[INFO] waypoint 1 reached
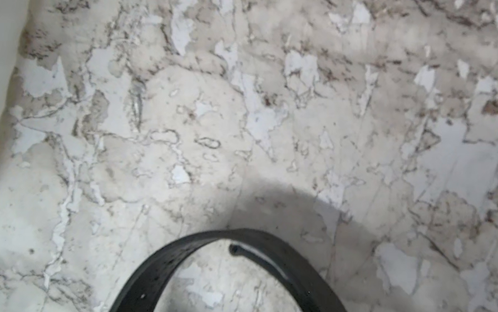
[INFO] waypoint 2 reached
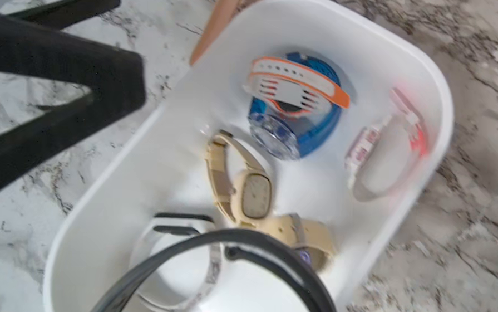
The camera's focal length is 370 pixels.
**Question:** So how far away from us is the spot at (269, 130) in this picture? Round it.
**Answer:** About 25cm

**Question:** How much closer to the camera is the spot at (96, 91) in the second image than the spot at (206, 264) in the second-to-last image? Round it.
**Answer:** 3cm

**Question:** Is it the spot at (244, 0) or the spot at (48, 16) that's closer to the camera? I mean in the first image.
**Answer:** The spot at (244, 0)

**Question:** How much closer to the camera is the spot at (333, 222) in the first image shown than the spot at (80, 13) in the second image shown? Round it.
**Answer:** 6cm

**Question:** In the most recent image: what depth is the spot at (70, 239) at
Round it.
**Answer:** About 25cm

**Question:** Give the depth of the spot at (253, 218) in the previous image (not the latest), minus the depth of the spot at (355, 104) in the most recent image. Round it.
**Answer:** -14cm

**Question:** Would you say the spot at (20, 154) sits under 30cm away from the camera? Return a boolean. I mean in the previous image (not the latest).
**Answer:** True

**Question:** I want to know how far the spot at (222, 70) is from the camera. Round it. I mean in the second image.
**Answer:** About 27cm

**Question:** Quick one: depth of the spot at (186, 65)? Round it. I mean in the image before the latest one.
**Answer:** About 13cm

